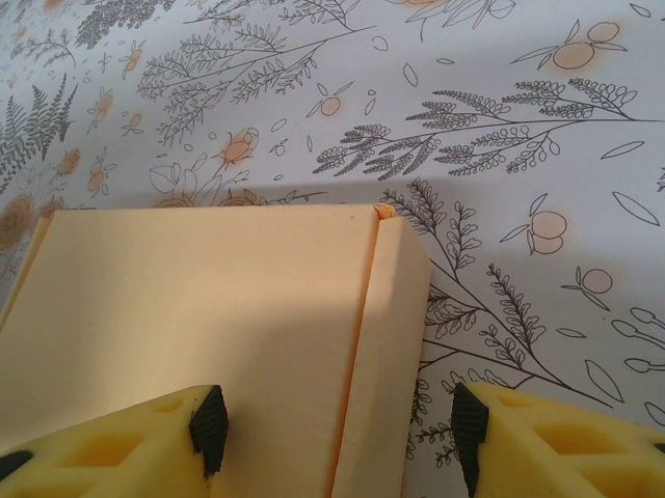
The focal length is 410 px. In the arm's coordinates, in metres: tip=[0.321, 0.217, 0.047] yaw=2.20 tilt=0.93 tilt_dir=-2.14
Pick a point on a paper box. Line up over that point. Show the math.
Paper box: pixel (289, 306)
Where the gripper would land: (340, 403)
Error right in the picture ≈ -0.010 m
Error up in the picture ≈ 0.022 m
Picture right, in the arm's axes = (cos(yaw), sin(yaw)) = (cos(2.20), sin(2.20)) = (-0.589, 0.808)
Picture up, in the arm's axes = (-sin(yaw), cos(yaw)) = (-0.808, -0.589)
Move = error right × picture right + error up × picture up = -0.010 × (-0.589, 0.808) + 0.022 × (-0.808, -0.589) = (-0.012, -0.021) m
New position = tip + move = (0.321, 0.217) + (-0.012, -0.021) = (0.309, 0.196) m
Distance to move = √((-0.012)² + (-0.021)²) = 0.024 m
Lined up before moving (within 0.02 m)? 0.024 ≥ 0.02, so no
